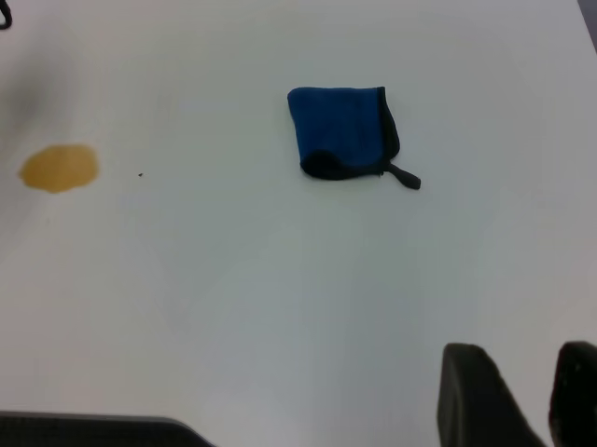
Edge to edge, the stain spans 8.0cm.
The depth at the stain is 59.7cm.
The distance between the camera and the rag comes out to 60.9cm.
